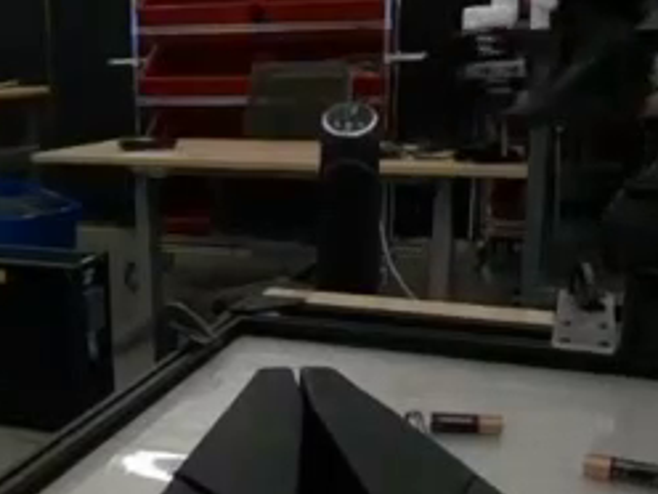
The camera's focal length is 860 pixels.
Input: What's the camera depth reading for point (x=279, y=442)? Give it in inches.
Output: About 3.3 inches
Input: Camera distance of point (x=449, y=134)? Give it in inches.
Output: About 143.4 inches
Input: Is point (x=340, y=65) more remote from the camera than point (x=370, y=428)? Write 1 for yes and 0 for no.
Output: 1
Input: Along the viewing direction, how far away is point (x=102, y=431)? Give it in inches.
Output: About 23.1 inches
